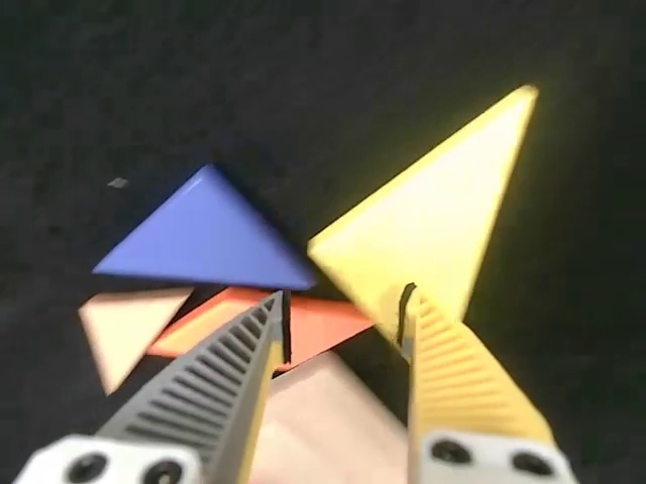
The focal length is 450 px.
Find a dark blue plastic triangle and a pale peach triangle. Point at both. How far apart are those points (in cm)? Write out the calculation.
Dark blue plastic triangle: pixel (207, 237), depth ≈ 14.1 cm
Pale peach triangle: pixel (121, 328), depth ≈ 16.0 cm
Difference across the image ≈ 4.7 cm
Depth difference = 16.0 - 14.1 = 1.9 cm
Straight-line distance = √(difference across the image² + depth difference²) = √(4.7² + 1.9²) = 5.1 cm
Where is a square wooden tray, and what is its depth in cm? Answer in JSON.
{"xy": [323, 424], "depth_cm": 17.8}
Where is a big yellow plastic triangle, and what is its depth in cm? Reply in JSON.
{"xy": [424, 217], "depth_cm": 13.5}
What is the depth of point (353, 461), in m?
0.188
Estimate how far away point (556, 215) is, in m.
0.136
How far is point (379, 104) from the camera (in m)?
0.125
